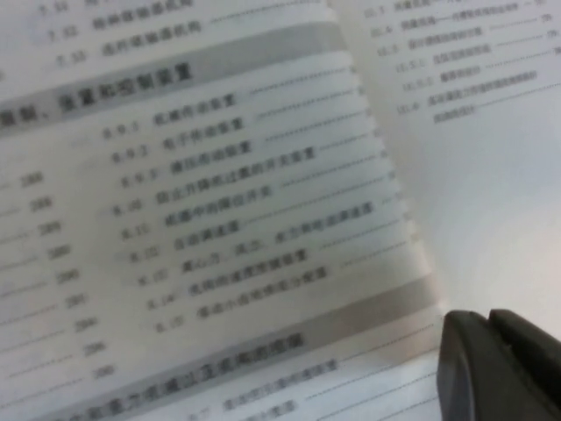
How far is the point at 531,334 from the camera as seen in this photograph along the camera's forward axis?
0.320 ft

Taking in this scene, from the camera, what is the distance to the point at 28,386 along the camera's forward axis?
0.352 feet

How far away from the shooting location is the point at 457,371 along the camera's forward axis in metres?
0.099

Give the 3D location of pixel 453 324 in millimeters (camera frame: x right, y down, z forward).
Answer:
(35, 21, 105)

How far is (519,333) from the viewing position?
9.8 cm

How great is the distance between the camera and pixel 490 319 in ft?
0.351

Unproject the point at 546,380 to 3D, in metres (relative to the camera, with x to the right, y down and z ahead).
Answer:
(0.044, 0.026, 0.086)

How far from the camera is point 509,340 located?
9.7 cm

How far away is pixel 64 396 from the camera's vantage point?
0.109 metres

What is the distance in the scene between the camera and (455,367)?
0.328 feet

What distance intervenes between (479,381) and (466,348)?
0.46 inches

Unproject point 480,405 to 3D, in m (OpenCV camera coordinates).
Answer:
(0.029, 0.027, 0.076)

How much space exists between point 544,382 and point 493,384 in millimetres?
12

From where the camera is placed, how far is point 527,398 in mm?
77
